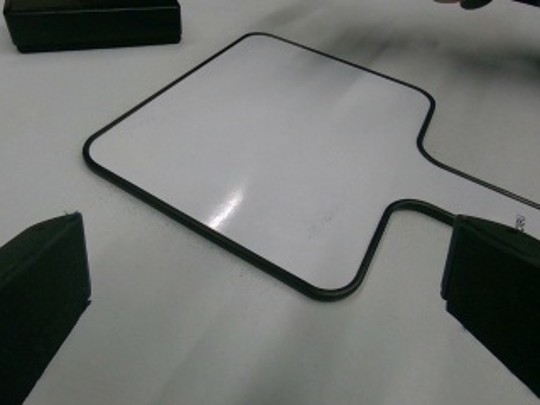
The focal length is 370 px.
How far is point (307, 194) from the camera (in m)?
0.197
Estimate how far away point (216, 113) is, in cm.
23.7
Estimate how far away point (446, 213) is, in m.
0.194
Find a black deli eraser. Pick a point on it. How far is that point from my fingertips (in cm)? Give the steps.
Where the fingertips would meet: at (264, 227), depth ≈ 11.4 cm
Black deli eraser: at (49, 24), depth ≈ 26.3 cm
Forward = object depth - fingertip depth = 26.3 - 11.4 = 14.9 cm
Right of the fingertips ≈ -14.2 cm
Down from the fingertips ≈ -13.7 cm
Straight-line distance = sqrt(forward^2 + right^2 + down^2) = sqrt(14.9^2 + (-14.2)^2 + (-13.7)^2) = 24.7 cm
